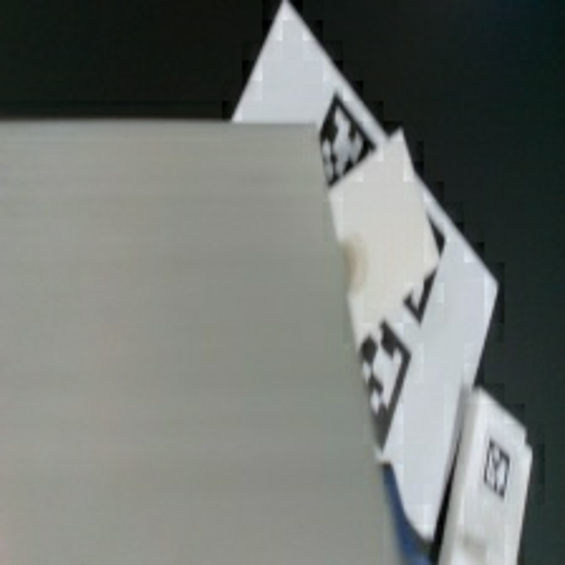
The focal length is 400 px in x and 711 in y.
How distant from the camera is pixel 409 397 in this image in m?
0.291

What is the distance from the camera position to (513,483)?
304 millimetres

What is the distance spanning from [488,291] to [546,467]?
0.302 feet

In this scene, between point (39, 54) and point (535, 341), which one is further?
point (535, 341)

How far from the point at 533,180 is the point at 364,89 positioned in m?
0.163

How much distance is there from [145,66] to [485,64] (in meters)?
0.280

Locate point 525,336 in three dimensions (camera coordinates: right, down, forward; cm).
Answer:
(19.6, 2.7, 32.7)

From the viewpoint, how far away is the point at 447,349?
11.98 inches

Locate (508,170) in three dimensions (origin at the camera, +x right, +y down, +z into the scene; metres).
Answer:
(0.189, -0.052, 0.341)

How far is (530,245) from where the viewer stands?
0.339m

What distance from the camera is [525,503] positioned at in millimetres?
310

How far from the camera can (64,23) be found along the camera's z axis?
25.2 centimetres

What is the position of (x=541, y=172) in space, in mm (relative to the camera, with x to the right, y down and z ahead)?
(224, -52, 352)

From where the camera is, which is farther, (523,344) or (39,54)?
(523,344)

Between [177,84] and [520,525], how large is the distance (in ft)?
1.015

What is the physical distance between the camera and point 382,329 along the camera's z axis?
11.44 inches

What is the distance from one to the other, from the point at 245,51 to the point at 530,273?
0.256 metres

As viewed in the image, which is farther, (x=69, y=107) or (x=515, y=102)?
(x=515, y=102)

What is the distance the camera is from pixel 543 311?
0.335 m

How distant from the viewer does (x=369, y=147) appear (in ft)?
1.000

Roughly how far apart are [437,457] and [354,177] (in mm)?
130
